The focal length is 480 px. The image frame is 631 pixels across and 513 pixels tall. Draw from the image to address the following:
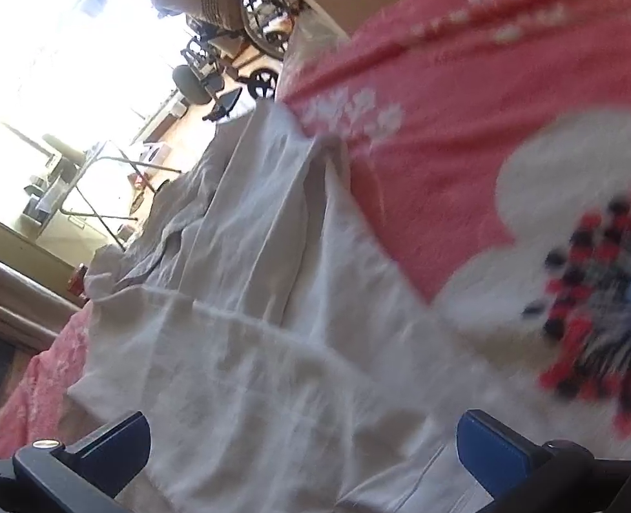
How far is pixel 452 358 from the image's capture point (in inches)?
8.20

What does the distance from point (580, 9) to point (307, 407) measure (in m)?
0.32

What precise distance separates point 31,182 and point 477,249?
2.31 metres

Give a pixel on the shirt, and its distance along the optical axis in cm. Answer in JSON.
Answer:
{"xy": [271, 349], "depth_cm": 29.9}

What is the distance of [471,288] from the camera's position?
0.23 meters

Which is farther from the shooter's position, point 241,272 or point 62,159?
point 62,159

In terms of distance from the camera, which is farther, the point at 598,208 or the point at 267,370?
the point at 267,370

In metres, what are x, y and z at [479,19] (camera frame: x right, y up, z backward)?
(0.131, 0.192, -0.340)

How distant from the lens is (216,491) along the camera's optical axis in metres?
0.27

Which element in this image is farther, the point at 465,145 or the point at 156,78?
the point at 156,78

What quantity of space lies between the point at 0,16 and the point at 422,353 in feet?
10.96

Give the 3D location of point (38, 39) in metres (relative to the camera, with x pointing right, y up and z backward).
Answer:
(-1.761, 1.448, -2.526)

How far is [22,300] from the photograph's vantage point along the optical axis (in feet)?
5.35

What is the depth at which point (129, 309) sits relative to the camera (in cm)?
48.6

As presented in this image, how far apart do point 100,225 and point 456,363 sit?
8.017 feet

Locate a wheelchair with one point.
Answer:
[258, 13]

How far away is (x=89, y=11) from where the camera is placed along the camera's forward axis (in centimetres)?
251.5

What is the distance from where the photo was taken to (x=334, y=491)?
0.22 meters

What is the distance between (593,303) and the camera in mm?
179
